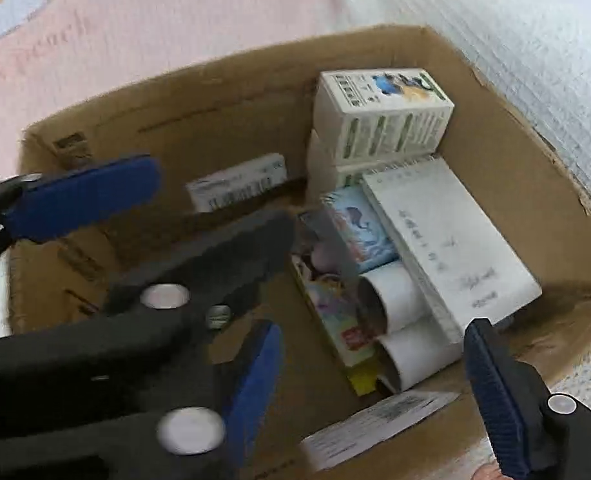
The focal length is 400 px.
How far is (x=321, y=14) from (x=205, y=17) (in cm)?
12.6

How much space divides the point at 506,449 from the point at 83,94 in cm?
46.6

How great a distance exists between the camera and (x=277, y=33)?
385mm

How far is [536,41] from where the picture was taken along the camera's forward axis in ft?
0.78

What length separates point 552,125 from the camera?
0.22 m

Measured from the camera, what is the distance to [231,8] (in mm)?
376

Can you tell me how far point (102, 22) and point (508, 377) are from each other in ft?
1.59

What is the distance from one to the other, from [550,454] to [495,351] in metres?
0.04

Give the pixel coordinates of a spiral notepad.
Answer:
(451,239)

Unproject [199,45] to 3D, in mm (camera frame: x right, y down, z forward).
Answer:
(-110, -203, 379)

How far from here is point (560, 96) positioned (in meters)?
0.21

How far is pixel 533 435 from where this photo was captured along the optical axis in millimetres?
66

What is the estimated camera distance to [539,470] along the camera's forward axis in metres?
0.06

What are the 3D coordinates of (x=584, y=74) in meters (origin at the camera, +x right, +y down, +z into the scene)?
(0.206, -0.122, 0.214)

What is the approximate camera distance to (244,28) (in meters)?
0.38

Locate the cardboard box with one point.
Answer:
(573,174)

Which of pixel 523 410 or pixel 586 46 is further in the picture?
pixel 586 46
